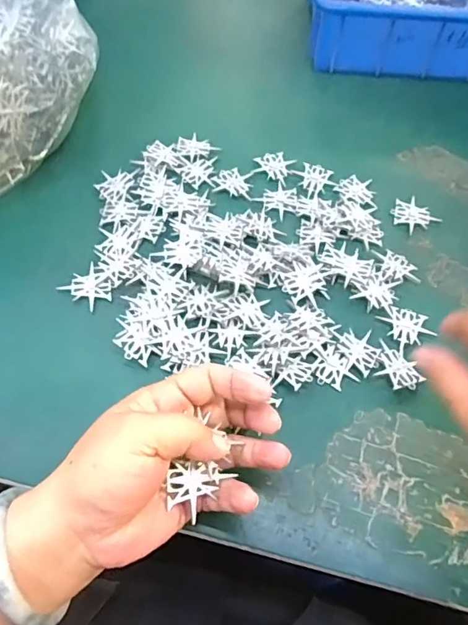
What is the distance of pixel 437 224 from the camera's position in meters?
0.412

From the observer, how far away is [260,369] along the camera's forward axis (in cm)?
32.8

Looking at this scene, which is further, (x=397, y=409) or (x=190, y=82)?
(x=190, y=82)

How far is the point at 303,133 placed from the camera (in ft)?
1.510

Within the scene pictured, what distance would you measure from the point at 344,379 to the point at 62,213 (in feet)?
0.844

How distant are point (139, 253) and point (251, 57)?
0.913 feet

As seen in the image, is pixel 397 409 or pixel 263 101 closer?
pixel 397 409

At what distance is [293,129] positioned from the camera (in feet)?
1.519

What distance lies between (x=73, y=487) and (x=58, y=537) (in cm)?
2.6

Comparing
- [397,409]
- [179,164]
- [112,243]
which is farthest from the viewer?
[179,164]

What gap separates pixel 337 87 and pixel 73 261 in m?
0.317

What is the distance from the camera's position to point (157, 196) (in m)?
0.406

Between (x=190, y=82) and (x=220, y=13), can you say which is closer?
(x=190, y=82)

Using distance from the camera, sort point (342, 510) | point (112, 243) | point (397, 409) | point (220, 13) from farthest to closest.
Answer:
point (220, 13)
point (112, 243)
point (397, 409)
point (342, 510)

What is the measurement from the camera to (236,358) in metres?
0.334

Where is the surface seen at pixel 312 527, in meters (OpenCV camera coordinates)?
(0.047, 0.129, 0.296)

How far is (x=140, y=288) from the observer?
14.26 inches

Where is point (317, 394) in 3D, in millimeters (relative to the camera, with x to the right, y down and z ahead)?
(57, 56, 336)

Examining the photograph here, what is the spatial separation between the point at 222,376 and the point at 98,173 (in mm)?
239

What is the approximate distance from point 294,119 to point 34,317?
0.299 m

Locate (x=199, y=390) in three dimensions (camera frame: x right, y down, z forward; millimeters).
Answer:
(-20, 44, 275)

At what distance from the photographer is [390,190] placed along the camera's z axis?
0.426 metres

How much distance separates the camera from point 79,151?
437 millimetres
